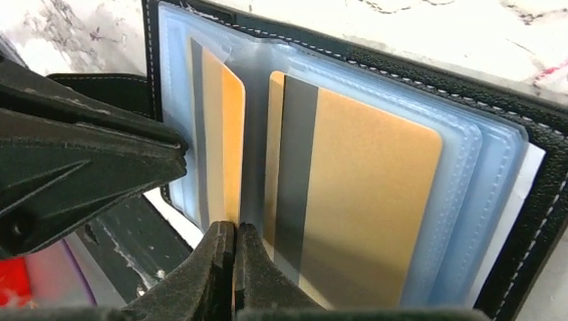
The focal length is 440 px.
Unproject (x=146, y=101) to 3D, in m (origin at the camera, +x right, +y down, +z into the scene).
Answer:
(-0.065, -0.027, 0.201)

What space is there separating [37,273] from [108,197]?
52.5 cm

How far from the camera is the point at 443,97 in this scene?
0.097 m

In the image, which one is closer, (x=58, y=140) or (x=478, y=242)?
(x=478, y=242)

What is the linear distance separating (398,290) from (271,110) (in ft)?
0.201

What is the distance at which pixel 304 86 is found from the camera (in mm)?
118

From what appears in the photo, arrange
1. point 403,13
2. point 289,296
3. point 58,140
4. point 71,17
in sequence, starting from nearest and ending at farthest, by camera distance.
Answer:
point 289,296 < point 403,13 < point 58,140 < point 71,17

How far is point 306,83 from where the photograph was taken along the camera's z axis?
4.63 inches

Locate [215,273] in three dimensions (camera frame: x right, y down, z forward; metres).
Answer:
(-0.015, 0.025, 0.096)

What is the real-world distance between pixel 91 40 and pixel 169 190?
96 mm

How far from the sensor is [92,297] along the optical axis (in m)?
0.391

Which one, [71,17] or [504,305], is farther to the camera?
[71,17]

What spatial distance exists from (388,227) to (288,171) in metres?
0.035

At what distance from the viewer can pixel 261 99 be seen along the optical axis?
0.430 ft

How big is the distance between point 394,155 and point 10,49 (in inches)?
14.31

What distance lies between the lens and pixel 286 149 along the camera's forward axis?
0.130 meters

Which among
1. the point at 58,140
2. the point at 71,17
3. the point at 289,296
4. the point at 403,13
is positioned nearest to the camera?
the point at 289,296

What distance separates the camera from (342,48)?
115mm

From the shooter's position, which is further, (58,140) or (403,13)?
(58,140)

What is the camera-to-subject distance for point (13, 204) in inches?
6.09

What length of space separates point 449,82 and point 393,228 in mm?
37

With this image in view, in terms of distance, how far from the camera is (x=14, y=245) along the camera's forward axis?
0.161 metres

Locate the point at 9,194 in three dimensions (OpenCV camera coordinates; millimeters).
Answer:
(-103, 12, 155)
